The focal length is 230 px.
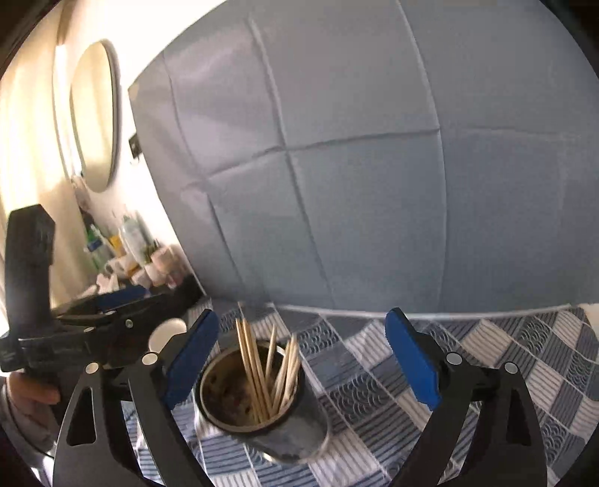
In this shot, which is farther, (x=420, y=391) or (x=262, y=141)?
(x=262, y=141)

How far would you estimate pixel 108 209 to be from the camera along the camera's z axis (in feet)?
2.131

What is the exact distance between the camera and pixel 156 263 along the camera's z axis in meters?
0.536

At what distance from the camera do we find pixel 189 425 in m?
0.272

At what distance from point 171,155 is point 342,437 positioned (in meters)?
0.580

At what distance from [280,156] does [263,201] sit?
0.084 metres

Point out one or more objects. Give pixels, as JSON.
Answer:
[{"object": "round mirror", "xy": [96, 116]}]

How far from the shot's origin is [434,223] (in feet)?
0.894

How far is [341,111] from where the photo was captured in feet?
0.813

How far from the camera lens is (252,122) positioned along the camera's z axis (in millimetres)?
300

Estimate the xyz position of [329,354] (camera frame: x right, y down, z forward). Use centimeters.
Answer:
(5.3, 18.1, 36.3)

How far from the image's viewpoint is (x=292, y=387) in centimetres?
17.1

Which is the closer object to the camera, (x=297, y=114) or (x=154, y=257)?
(x=297, y=114)

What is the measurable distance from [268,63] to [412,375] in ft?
1.197

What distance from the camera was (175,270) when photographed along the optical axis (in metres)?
0.561

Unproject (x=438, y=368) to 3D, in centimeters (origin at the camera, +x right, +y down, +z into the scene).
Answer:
(5.2, 4.5, 6.6)

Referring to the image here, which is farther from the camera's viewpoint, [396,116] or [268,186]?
[268,186]

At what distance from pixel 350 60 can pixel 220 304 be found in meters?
0.584
